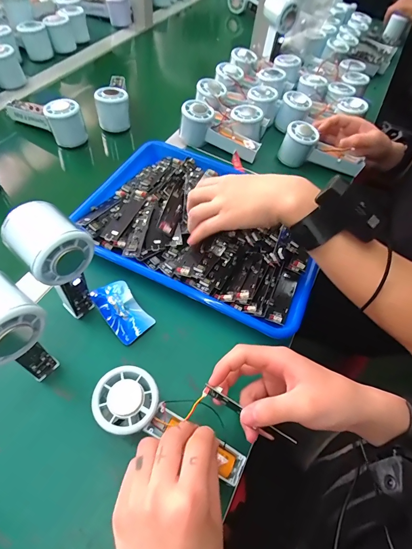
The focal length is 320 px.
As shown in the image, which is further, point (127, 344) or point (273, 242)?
point (273, 242)

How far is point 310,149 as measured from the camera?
0.553 metres

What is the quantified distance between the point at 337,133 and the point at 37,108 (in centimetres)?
53.9

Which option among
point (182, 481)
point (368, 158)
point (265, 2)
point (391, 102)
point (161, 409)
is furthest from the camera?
point (391, 102)

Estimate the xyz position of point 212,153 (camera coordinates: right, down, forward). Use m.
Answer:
(0.012, -0.224, 0.583)

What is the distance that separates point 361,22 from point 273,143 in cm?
52.5

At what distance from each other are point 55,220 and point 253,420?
0.248 m

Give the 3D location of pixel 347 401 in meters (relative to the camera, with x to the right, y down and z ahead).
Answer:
(0.123, 0.111, 0.276)

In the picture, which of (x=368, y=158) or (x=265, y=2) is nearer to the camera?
(x=368, y=158)

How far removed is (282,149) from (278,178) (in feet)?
0.775

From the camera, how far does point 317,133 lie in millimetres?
545

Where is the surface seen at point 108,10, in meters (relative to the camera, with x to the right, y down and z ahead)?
(-0.251, -0.675, 0.809)

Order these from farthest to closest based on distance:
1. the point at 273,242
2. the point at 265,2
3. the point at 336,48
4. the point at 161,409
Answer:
1. the point at 336,48
2. the point at 265,2
3. the point at 273,242
4. the point at 161,409

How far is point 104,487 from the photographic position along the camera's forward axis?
0.298m

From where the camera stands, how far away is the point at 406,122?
1.107 metres

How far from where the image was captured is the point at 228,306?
1.245 feet

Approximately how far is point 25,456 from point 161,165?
43.2cm

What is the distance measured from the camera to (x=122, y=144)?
63.1 cm

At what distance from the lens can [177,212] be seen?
0.454m

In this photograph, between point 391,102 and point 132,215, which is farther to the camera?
point 391,102

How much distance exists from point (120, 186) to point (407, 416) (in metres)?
0.462

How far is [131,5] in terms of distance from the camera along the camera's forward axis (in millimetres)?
842

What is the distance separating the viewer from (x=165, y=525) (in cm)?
20.4
